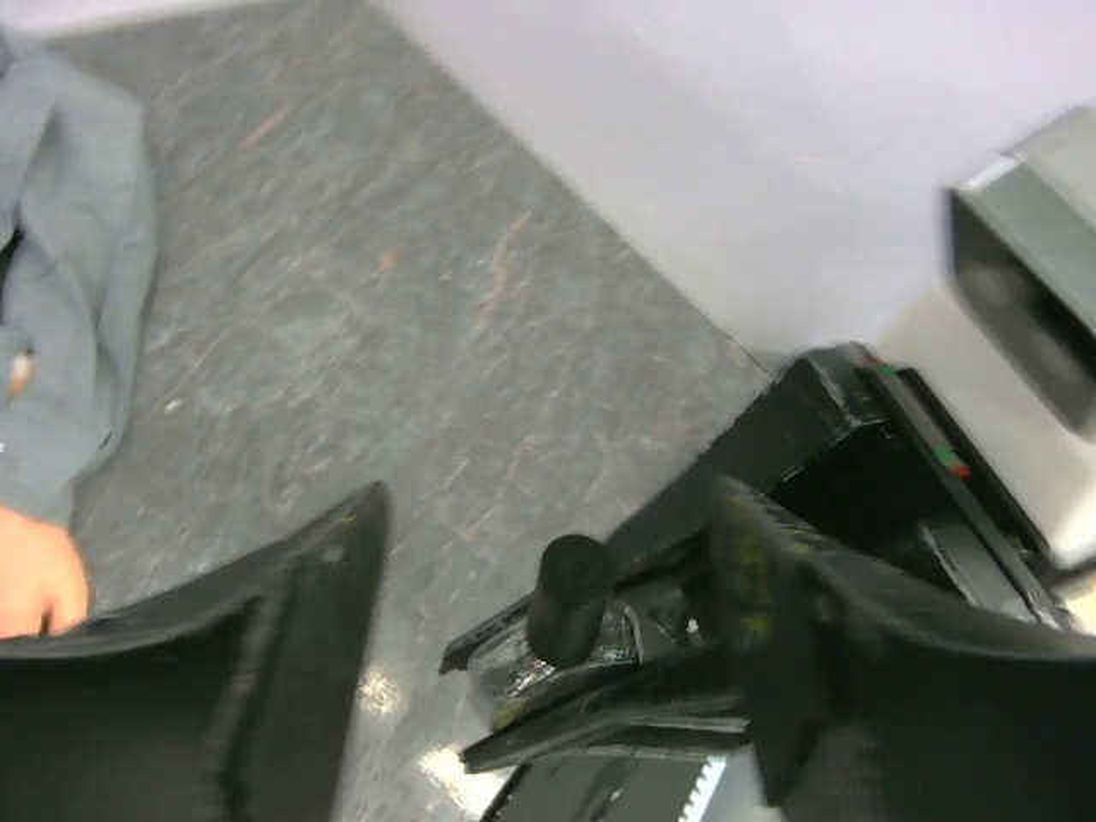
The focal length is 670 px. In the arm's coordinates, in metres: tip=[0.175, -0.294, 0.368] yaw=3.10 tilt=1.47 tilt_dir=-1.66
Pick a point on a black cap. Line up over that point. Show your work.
Black cap: at (572, 586)
Where the gripper would land: (331, 728)
Gap right in the image: about -0.001 m
Gap up in the image: about -0.025 m, ignoring height (the point only appears above the landing spot because of the viewpoint)
Image right, in the arm's axes = (cos(yaw), sin(yaw)) = (cos(3.10), sin(3.10)) = (-0.999, 0.042)
Image up, in the arm's axes = (-sin(yaw), cos(yaw)) = (-0.042, -0.999)
Move = gap right * image right + gap up * image up = -0.001 * (-0.999, 0.042) + (-0.025) * (-0.042, -0.999) = (0.002, 0.025) m
New position = tip + move = (0.175, -0.294) + (0.002, 0.025) = (0.177, -0.269) m
Length of the move = sqrt(0.002^2 + 0.025^2) = 0.025 m
Lined up before the move (within 0.02 m)? 0.025 >= 0.02, so no
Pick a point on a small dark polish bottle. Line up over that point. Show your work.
Small dark polish bottle: at (545, 682)
Where the gripper would land: (331, 728)
Gap right in the image: about 0.008 m
Gap up in the image: about -0.035 m, ignoring height (the point only appears above the landing spot because of the viewpoint)
Image right, in the arm's axes = (cos(yaw), sin(yaw)) = (cos(3.10), sin(3.10)) = (-0.999, 0.042)
Image up, in the arm's axes = (-sin(yaw), cos(yaw)) = (-0.042, -0.999)
Move = gap right * image right + gap up * image up = 0.008 * (-0.999, 0.042) + (-0.035) * (-0.042, -0.999) = (-0.007, 0.035) m
New position = tip + move = (0.175, -0.294) + (-0.007, 0.035) = (0.168, -0.259) m
Length of the move = sqrt((-0.007)^2 + 0.035^2) = 0.036 m
Lined up before the move (within 0.02 m)? 0.036 >= 0.02, so no
